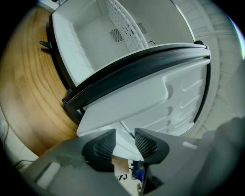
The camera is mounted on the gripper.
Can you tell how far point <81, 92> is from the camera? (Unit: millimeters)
About 89mm
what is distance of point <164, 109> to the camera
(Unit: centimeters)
About 12.7cm
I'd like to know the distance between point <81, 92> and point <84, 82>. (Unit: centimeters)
About 1.9cm
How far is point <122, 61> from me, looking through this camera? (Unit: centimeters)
About 7.7cm
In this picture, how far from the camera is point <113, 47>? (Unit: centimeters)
About 24.6cm
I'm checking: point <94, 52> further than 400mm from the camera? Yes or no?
No
